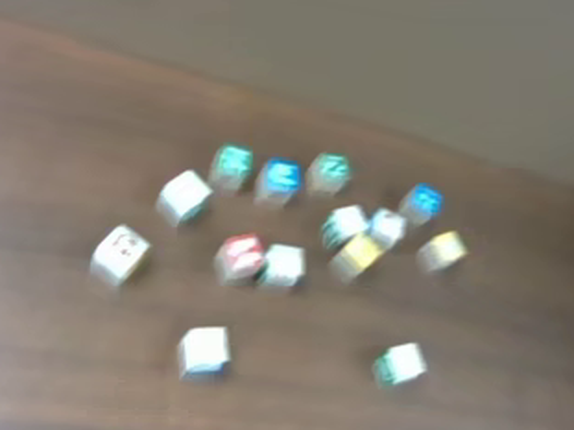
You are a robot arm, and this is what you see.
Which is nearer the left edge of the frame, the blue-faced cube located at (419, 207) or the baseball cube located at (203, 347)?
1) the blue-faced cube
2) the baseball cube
2) the baseball cube
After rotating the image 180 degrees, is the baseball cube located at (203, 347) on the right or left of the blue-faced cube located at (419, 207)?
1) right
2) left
1) right
